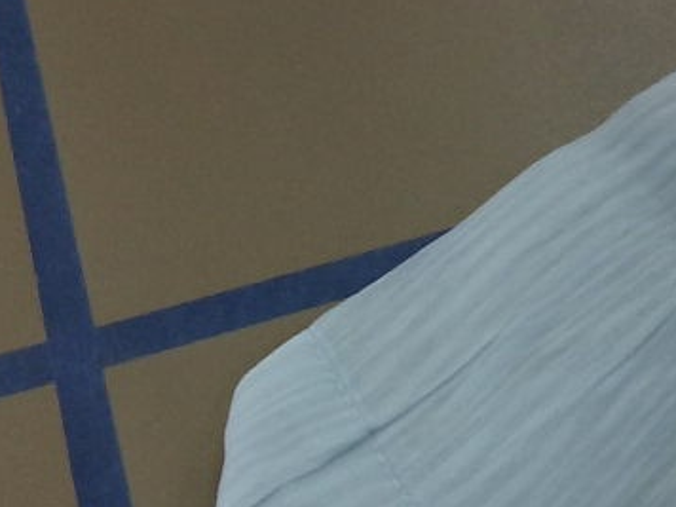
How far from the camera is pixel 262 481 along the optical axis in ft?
0.566

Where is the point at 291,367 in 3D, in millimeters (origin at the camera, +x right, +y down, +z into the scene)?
(-10, 24, 185)

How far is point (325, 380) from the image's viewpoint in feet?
0.600

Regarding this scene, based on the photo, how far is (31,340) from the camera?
0.197m

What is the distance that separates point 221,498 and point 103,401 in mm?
35

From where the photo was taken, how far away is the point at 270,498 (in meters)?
0.171

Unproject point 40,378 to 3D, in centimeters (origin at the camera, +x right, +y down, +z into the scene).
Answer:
(-6.2, 2.7, 19.2)

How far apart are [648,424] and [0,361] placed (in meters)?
0.137

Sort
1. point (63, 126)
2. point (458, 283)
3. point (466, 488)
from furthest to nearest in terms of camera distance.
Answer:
point (63, 126) → point (458, 283) → point (466, 488)

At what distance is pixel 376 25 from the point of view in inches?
9.31

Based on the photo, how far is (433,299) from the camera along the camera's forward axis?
0.633ft

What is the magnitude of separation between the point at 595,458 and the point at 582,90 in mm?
98

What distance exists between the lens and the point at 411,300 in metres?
0.193

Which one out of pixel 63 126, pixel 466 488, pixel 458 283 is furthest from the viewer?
pixel 63 126

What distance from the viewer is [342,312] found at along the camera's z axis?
0.189 m

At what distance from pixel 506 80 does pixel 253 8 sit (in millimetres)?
69

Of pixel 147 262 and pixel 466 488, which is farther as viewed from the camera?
pixel 147 262

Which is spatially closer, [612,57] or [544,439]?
[544,439]

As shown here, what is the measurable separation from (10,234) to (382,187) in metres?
0.085

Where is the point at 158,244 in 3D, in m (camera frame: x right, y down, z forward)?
(-0.040, -0.002, 0.207)

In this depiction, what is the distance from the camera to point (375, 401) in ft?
0.594

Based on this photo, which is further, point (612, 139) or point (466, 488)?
point (612, 139)

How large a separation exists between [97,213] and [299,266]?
49 mm
